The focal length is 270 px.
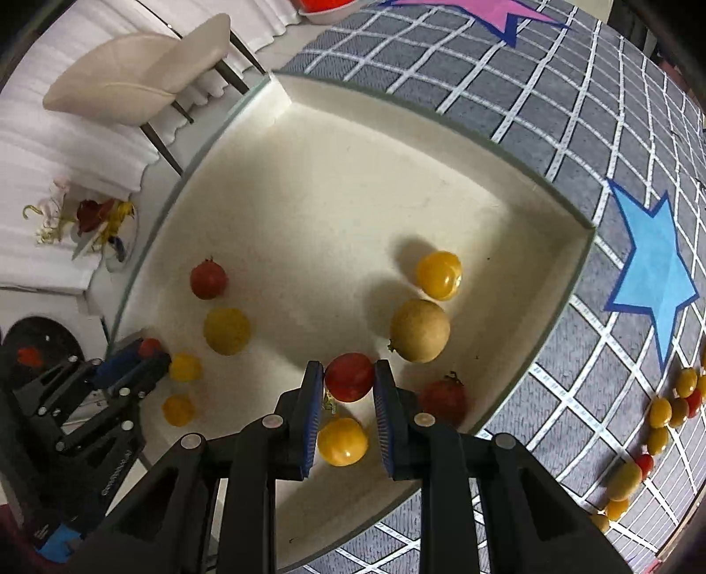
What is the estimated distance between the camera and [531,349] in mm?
81

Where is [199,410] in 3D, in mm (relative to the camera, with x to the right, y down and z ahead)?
(-99, 74, 152)

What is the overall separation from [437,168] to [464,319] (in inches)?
3.07

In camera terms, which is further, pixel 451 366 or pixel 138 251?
pixel 138 251

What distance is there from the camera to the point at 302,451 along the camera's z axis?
6.9 centimetres

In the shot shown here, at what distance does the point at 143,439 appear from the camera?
97 millimetres

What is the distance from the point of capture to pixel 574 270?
0.255 ft

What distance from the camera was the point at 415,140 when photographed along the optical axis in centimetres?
12.2

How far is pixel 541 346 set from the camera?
79 millimetres

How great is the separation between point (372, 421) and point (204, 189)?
17.6cm

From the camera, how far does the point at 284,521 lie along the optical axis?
13.3 centimetres

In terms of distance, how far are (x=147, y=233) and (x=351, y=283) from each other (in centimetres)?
127.4

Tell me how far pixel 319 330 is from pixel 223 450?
0.078 metres

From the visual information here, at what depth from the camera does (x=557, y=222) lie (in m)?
0.092

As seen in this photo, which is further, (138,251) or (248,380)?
(138,251)

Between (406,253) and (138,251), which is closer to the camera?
(406,253)

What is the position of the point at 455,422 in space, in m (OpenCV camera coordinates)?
(0.045, 0.050, 0.098)

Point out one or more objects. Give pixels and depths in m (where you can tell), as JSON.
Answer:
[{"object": "grey checked tablecloth", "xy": [574, 110]}, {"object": "brownish round fruit", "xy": [420, 330], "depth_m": 0.101}, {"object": "blue star", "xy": [658, 282]}]
